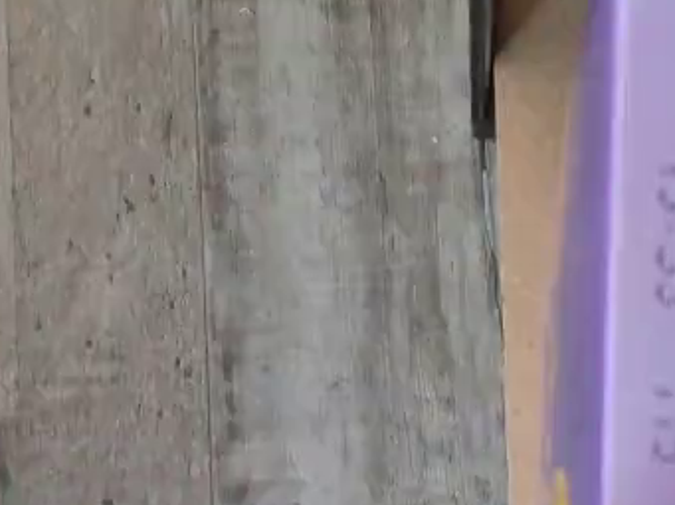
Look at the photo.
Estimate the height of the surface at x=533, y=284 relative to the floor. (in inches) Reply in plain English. Its height is 2.9 in.
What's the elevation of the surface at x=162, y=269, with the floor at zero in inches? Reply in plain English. Its height is 0.0 in.
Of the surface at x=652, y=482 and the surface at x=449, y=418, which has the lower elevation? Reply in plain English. The surface at x=449, y=418 is lower.
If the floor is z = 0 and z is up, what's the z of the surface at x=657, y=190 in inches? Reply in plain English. It's 10.8 in up.
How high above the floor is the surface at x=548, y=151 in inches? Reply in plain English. It's 2.9 in up.
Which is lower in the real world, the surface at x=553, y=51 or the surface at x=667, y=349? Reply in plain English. It's the surface at x=553, y=51.
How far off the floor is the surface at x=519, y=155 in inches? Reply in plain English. It's 2.9 in up.
